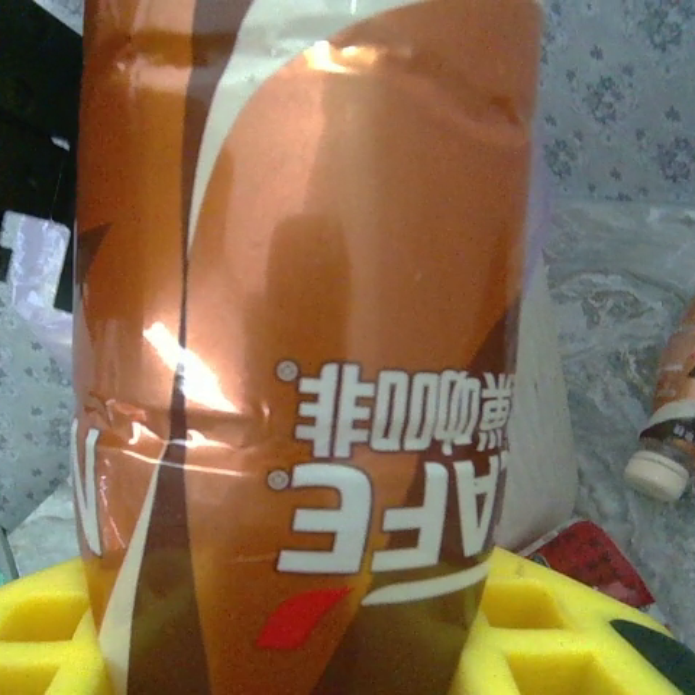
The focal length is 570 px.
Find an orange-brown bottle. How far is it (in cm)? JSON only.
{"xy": [304, 167], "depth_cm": 5.3}
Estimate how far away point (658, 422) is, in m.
0.36
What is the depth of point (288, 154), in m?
0.05
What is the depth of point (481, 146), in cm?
5.7
